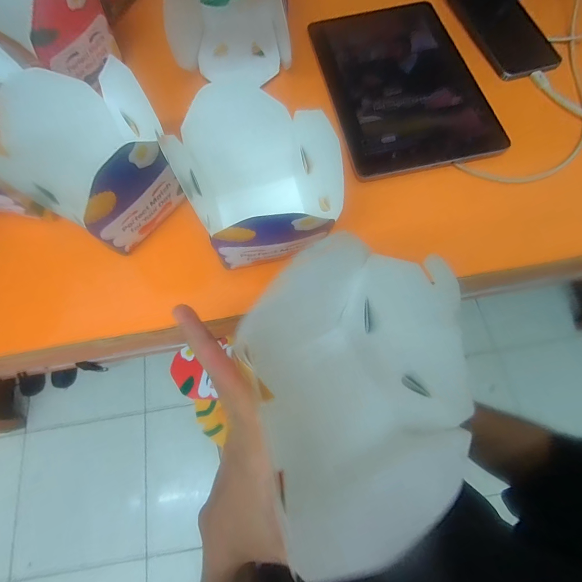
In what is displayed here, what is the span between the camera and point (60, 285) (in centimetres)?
44.9

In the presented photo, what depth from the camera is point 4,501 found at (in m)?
1.00

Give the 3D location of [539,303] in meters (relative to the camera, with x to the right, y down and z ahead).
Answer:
(0.762, 0.038, 1.021)

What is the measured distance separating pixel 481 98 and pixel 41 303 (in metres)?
0.59

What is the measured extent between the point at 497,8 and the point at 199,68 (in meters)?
0.41

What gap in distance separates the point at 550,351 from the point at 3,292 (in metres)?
1.34

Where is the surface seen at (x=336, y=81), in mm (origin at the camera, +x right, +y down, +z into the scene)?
(52, -244, 381)

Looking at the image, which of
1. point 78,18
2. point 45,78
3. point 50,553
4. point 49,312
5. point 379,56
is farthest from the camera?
point 50,553

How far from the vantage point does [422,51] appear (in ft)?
1.29

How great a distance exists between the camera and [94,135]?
12.43 inches

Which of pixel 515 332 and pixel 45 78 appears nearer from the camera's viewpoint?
pixel 45 78

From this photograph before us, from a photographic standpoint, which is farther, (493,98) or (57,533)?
(57,533)

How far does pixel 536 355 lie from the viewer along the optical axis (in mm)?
1066

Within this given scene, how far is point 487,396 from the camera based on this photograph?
1.09 m

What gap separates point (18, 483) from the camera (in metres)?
1.01

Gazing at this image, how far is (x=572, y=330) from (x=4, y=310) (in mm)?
1354

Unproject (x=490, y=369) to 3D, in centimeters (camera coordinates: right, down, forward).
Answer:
(64.4, 25.5, 107.6)

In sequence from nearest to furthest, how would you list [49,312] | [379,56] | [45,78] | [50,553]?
[45,78] < [379,56] < [49,312] < [50,553]

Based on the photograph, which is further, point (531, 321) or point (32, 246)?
point (531, 321)

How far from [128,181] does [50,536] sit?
1235 mm

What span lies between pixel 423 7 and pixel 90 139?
435 millimetres

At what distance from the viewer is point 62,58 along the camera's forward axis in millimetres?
347

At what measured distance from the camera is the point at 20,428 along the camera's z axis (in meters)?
1.05
